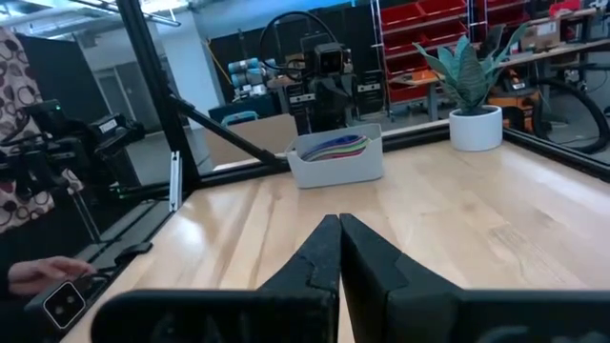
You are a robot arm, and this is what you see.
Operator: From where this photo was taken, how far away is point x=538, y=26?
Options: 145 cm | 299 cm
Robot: 299 cm
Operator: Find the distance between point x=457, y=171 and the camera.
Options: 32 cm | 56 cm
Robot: 56 cm
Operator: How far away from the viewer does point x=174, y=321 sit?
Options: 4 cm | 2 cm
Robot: 4 cm
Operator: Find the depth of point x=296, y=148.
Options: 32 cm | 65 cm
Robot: 65 cm
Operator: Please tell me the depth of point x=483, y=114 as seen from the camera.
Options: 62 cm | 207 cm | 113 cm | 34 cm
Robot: 62 cm
